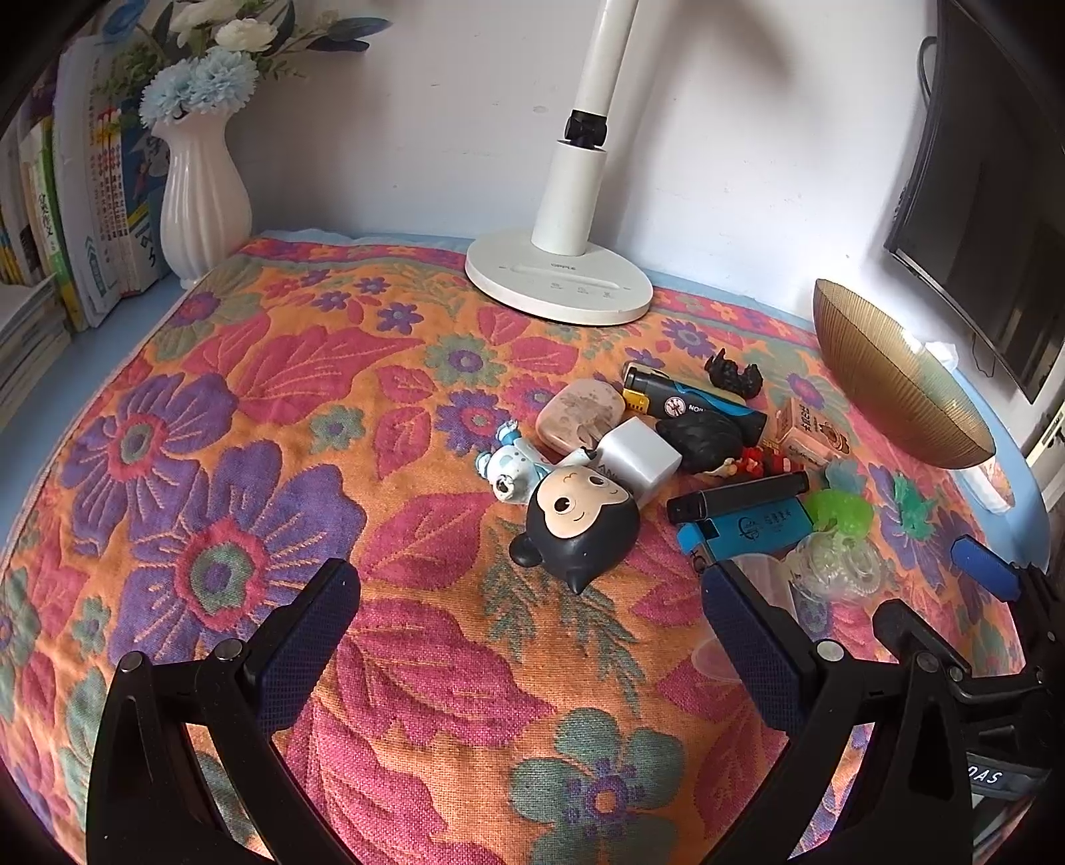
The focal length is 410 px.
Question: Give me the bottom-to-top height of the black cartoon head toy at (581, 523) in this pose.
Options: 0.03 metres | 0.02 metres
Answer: 0.03 metres

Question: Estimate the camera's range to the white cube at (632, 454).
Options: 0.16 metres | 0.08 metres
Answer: 0.16 metres

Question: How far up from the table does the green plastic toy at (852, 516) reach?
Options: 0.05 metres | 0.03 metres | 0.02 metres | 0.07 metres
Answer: 0.03 metres

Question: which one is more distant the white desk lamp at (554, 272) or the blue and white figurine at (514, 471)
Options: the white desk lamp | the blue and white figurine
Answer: the white desk lamp

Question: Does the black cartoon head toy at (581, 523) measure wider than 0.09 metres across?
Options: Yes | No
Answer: No

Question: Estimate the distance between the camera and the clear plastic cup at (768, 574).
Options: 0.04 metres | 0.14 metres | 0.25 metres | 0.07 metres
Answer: 0.14 metres

